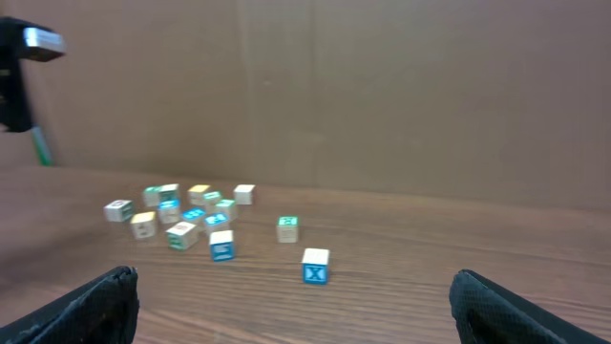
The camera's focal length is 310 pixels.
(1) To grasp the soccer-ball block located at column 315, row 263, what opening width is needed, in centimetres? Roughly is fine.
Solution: About 3 centimetres
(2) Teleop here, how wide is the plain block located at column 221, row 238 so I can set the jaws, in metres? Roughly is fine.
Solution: About 0.03 metres
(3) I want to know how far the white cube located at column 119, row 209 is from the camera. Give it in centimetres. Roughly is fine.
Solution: About 55 centimetres
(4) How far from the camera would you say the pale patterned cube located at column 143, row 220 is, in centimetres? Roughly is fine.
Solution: About 50 centimetres
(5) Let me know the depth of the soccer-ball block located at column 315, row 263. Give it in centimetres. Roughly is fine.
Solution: About 38 centimetres
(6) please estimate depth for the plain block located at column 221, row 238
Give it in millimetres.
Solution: About 438 millimetres
